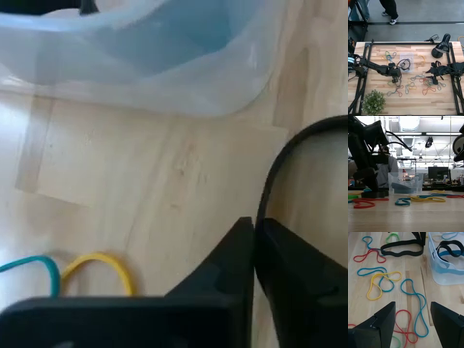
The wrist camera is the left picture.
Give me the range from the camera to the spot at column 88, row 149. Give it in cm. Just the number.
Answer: 14.2
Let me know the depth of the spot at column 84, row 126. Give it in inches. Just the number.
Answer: 5.6
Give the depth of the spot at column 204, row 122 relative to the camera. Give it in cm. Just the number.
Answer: 12.2
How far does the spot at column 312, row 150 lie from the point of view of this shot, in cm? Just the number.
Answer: 10.5
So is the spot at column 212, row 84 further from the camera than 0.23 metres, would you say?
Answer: no
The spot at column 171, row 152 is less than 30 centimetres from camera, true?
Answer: yes
